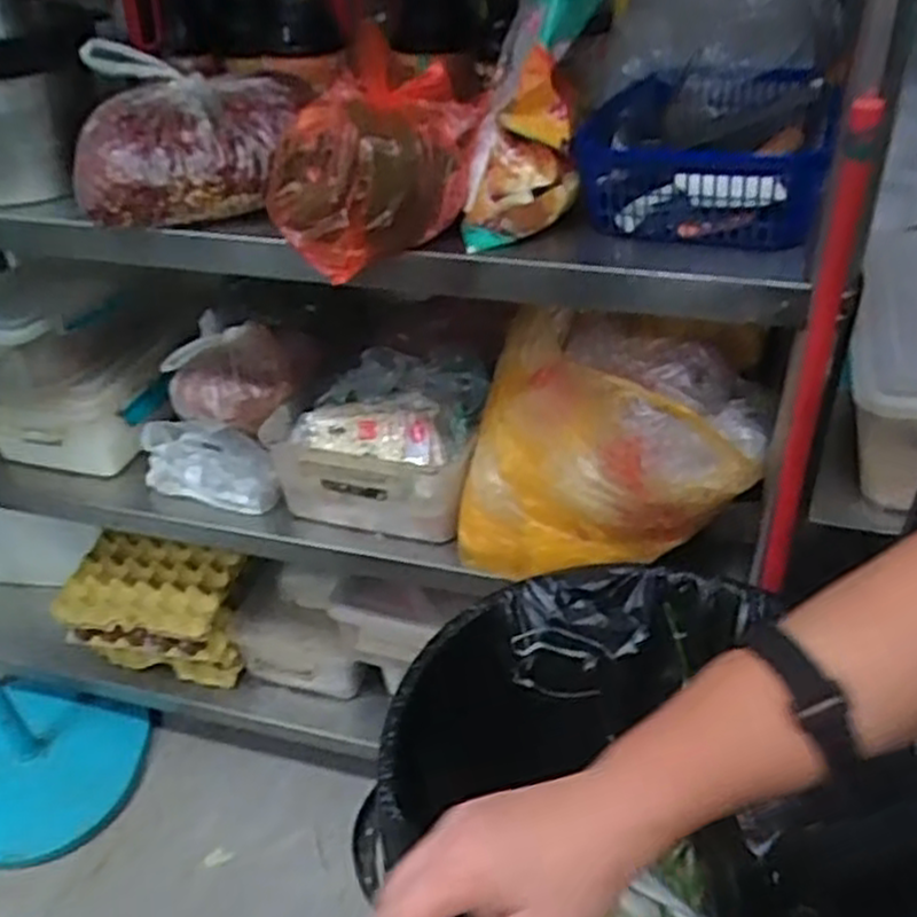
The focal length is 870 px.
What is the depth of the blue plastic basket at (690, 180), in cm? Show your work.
Endpoints: (572, 149), (834, 149)
Real span ≈ 28.6 cm
Span in pixels = 834 − 572 = 262 px
Depth = focal length × real span ÷ span in pixels = 870 × 28.6 ÷ 262 = 95.0 cm
